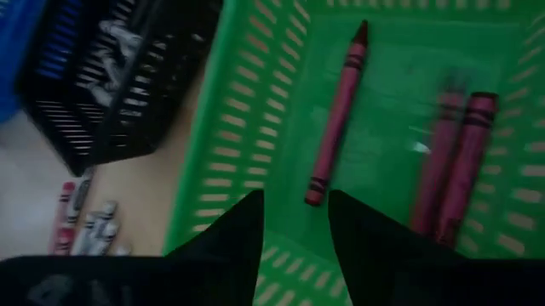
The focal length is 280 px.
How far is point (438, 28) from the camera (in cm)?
12.1
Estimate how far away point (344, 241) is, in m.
0.089
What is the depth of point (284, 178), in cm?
14.9
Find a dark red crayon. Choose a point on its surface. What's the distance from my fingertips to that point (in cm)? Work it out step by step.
Where the fingertips would meet: at (299, 203), depth ≈ 11.0 cm
Dark red crayon: at (335, 119), depth ≈ 13.3 cm
Ahead = object depth − fingertip depth = 13.3 − 11.0 = 2.3 cm
Right of the fingertips ≈ 1.9 cm
Down from the fingertips ≈ -3.6 cm
Distance = √(ahead² + right² + down²) = √(2.3² + 1.9² + (-3.6)²) = 4.7 cm
